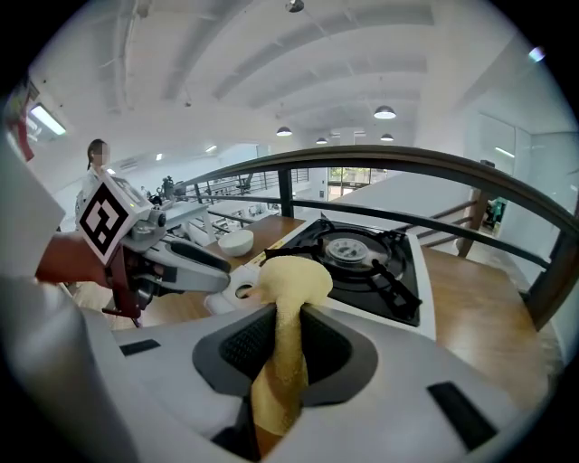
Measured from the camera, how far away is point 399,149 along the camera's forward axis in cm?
30.8

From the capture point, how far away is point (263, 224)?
0.56 m

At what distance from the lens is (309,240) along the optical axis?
254 millimetres

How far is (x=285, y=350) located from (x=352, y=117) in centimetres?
670.9

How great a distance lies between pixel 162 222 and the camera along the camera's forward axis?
147 mm

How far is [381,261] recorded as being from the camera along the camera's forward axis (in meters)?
0.18

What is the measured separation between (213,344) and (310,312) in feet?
0.21

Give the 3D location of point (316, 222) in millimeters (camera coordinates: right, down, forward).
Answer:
(68, -33, 328)

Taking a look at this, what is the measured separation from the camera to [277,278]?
0.11 metres

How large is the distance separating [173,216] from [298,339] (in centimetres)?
121.4

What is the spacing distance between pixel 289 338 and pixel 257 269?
116 mm

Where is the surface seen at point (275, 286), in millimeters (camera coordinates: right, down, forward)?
(-11, 42, 109)

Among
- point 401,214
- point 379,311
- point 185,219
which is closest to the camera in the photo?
point 379,311

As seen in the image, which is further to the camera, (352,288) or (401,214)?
(401,214)

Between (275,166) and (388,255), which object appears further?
(275,166)

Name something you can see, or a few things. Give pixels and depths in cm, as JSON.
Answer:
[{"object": "cloth", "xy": [285, 279], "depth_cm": 10.9}, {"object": "stove", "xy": [363, 258], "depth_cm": 19.2}, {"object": "dark railing", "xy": [407, 164], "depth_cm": 31.4}]

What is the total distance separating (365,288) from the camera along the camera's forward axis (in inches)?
5.74

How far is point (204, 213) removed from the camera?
3.484 feet
